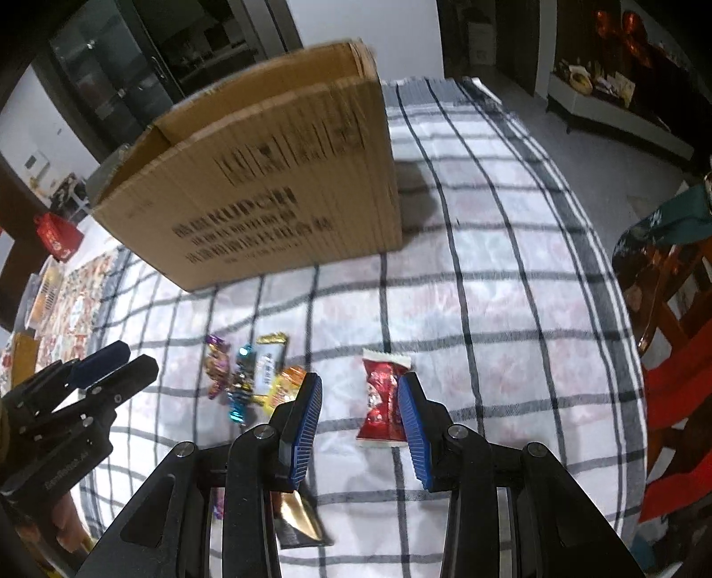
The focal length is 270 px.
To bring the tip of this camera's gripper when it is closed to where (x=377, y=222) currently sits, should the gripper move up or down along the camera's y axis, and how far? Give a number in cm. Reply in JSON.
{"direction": "up", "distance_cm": 9.6}

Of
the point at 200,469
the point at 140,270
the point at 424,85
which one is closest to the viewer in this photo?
the point at 200,469

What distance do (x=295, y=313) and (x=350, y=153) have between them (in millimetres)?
136

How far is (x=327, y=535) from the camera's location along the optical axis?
144mm

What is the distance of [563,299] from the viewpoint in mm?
180

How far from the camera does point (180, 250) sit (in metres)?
0.19

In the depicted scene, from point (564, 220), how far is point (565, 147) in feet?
5.99

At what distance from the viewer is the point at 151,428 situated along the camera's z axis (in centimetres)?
20.4

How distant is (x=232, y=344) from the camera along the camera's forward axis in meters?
0.22

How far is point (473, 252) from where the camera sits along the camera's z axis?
214 millimetres

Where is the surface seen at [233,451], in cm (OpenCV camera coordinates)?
(-3.8, 4.4, 6.8)

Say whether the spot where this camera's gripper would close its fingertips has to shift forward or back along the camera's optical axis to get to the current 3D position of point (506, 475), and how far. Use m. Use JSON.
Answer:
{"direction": "back", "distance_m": 0.066}

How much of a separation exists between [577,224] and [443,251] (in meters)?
0.15

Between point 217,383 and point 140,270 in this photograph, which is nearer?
point 217,383

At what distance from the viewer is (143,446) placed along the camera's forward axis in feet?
0.65

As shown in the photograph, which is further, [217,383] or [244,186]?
[217,383]

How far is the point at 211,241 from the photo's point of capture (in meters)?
0.19

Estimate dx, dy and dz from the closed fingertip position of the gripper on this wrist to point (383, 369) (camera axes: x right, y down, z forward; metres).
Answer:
(0.014, 0.004, 0.044)

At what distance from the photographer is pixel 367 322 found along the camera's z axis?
8.19 inches

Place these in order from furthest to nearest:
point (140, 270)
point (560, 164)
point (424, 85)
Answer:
point (560, 164) > point (424, 85) > point (140, 270)

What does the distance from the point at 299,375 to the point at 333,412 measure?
3.6cm

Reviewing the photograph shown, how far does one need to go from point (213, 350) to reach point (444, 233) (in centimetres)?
22.5

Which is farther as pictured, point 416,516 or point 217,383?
point 217,383

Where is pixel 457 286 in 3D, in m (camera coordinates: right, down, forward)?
(0.076, -0.016, 0.205)

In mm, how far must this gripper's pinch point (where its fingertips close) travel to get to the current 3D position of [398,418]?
52

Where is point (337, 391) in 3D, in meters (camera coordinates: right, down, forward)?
(-0.016, 0.061, 0.191)

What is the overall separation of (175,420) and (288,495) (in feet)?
0.46
